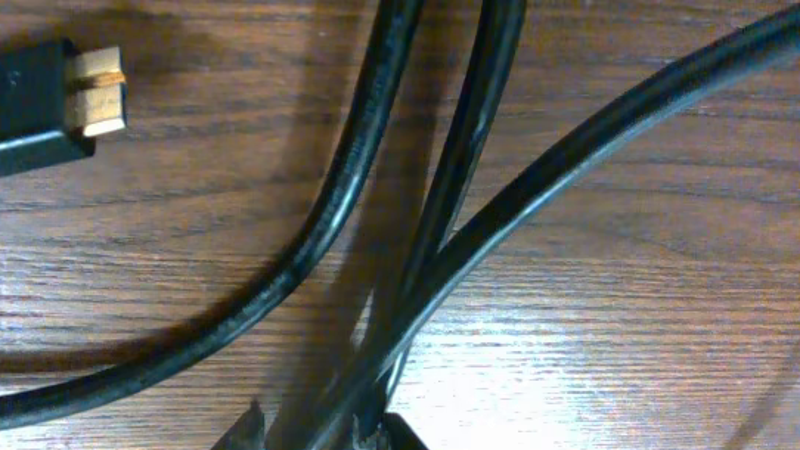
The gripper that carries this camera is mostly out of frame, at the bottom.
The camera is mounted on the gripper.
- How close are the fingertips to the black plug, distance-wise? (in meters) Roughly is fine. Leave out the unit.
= 0.08
